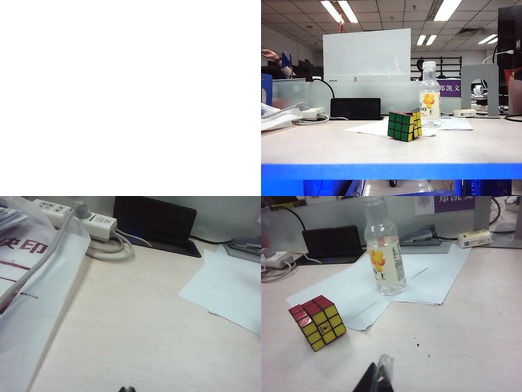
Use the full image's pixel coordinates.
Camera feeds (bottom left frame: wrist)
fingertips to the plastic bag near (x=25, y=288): 239 mm
